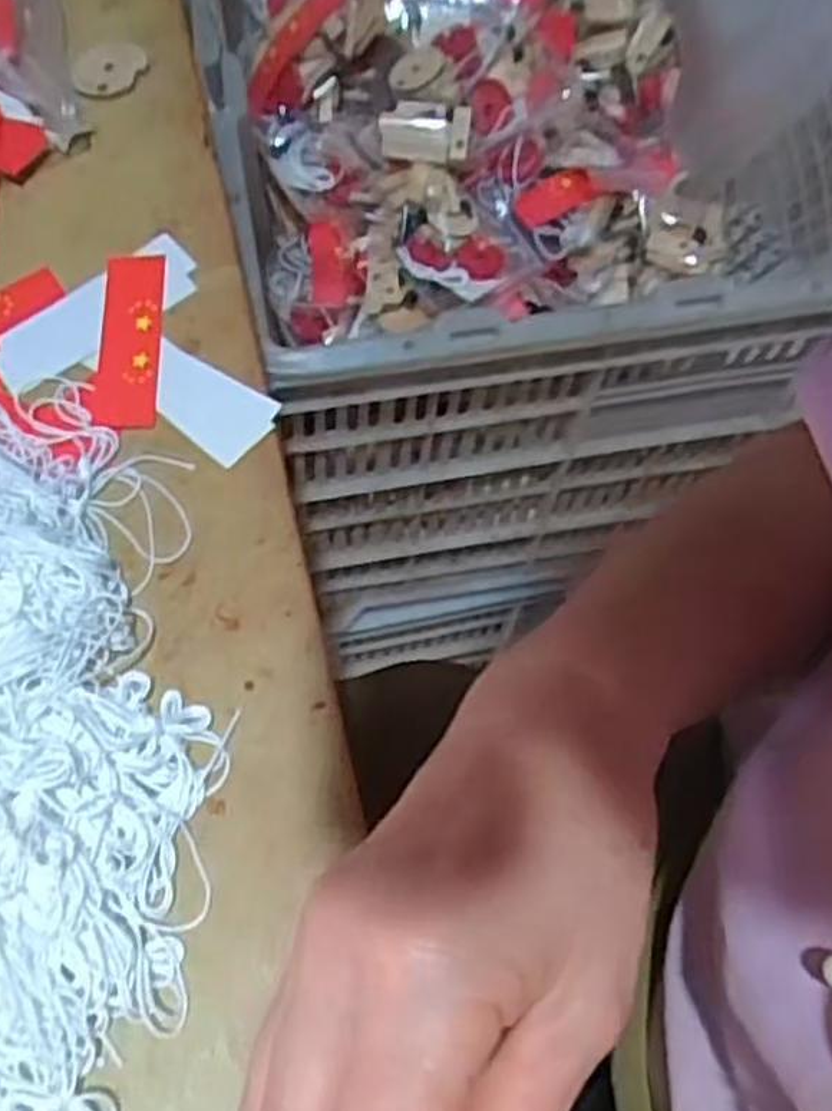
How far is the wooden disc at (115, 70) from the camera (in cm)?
46.6
